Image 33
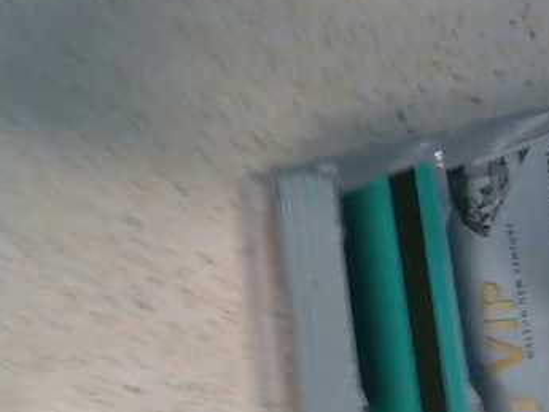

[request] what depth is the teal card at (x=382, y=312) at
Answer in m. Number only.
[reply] 0.201
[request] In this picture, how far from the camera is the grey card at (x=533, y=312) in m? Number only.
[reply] 0.175
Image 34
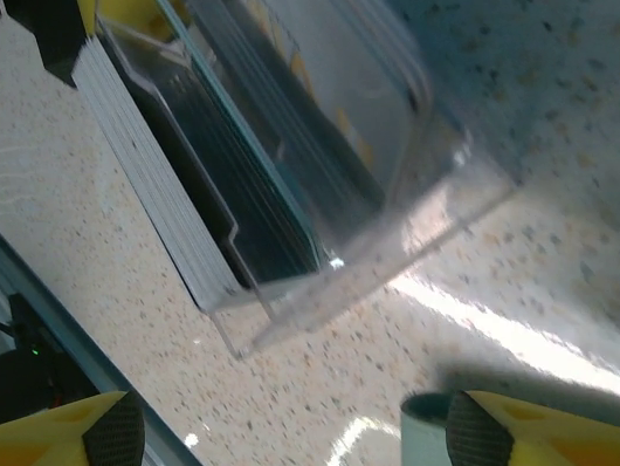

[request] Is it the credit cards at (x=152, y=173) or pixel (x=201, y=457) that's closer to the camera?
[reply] credit cards at (x=152, y=173)
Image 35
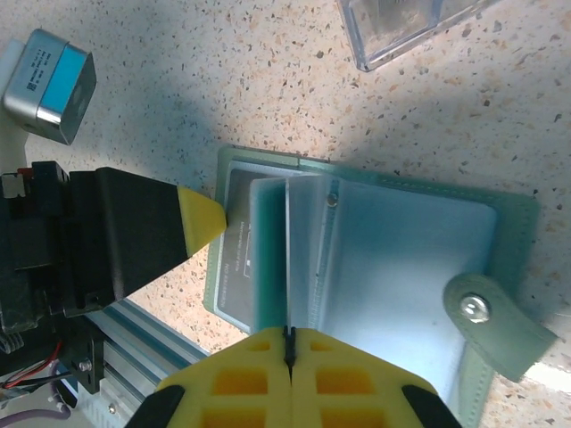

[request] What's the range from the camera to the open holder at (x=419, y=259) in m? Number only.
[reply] 0.137
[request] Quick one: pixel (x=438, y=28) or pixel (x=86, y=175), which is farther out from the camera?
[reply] pixel (x=86, y=175)
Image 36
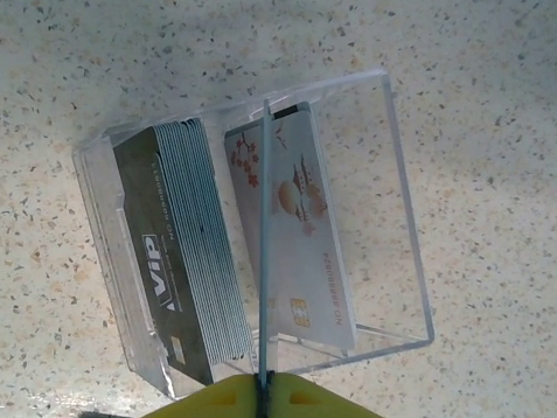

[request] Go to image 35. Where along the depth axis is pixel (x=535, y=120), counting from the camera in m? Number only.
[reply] 0.117
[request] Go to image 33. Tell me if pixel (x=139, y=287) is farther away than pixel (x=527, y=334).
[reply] Yes.
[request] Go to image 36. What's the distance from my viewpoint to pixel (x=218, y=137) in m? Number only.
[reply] 0.211
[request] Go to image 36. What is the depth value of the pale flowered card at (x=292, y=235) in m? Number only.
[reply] 0.170
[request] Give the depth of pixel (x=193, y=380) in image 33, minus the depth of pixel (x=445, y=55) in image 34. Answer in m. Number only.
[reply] 0.139
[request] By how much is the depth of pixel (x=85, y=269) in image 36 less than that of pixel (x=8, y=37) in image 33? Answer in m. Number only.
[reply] 0.114
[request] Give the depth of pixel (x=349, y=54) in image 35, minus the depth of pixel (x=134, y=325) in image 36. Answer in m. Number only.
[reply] -0.048
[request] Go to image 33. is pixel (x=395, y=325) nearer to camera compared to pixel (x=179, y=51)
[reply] Yes.
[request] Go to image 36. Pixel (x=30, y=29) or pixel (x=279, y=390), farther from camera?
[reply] pixel (x=30, y=29)
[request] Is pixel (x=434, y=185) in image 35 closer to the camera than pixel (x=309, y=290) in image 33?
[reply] Yes.
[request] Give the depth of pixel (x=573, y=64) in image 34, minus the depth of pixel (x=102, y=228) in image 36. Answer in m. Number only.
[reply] -0.098
